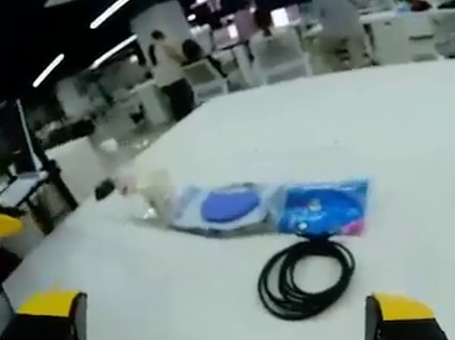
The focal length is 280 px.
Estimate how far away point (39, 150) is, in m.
0.82
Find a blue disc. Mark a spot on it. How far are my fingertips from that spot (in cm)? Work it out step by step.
Where the fingertips would meet: at (243, 278), depth ~ 12.8 cm
Blue disc: at (224, 205), depth ~ 47.9 cm
Ahead = object depth - fingertip depth = 47.9 - 12.8 = 35.1 cm
Right of the fingertips ~ -0.5 cm
Down from the fingertips ~ 1.3 cm
Distance = sqrt(ahead**2 + right**2 + down**2) = sqrt(35.1**2 + (-0.5)**2 + 1.3**2) = 35.1 cm
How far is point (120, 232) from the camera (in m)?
0.56
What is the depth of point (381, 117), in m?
0.55
